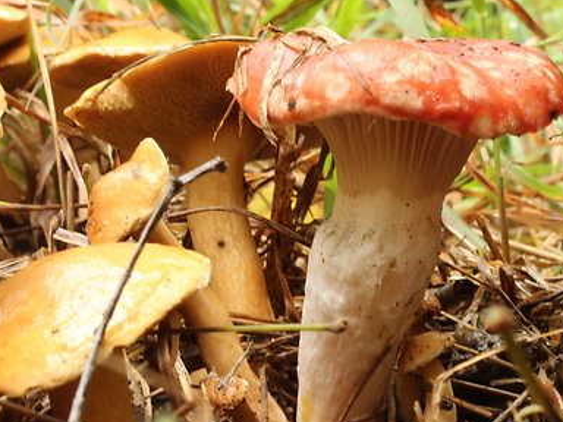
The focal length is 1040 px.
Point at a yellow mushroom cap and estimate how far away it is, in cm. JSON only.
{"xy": [164, 98], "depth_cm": 16.9}
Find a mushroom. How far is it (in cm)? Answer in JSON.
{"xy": [383, 186], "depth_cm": 14.2}
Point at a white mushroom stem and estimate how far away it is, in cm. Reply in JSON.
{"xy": [370, 265], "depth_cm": 14.3}
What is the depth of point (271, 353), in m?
0.166
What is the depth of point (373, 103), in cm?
12.1
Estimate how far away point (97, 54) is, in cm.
17.0
